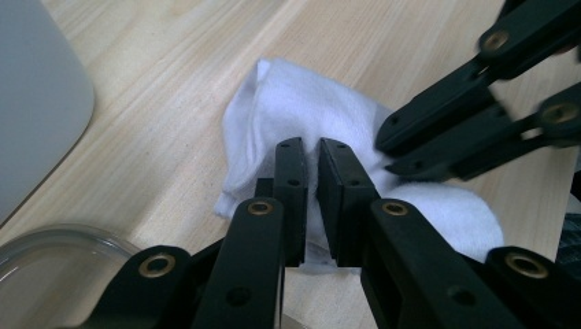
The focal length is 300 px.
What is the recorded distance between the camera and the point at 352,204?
69mm

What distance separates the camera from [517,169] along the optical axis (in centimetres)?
16.8

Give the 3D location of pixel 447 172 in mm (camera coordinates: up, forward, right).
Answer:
(-2, 96, 51)

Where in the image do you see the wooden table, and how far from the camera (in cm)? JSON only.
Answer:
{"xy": [171, 55], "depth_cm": 15.5}

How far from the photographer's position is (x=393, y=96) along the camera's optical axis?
170 millimetres

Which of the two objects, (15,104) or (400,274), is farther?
(15,104)

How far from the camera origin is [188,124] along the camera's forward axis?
14.4cm

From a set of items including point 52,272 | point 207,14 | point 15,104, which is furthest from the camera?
point 207,14

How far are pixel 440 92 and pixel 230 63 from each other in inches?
4.16

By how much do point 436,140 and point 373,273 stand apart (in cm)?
5.2

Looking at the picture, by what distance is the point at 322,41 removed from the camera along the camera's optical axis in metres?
0.174

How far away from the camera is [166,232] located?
0.127m

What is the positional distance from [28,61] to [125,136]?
0.170ft

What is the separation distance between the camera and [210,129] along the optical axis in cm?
14.5

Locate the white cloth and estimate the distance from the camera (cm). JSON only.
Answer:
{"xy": [308, 103], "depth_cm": 9.6}

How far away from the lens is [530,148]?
82 mm

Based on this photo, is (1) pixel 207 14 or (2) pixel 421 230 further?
(1) pixel 207 14

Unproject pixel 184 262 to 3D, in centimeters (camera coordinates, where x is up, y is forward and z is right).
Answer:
(-1.8, 5.4, -1.9)

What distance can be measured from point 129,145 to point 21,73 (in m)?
0.052
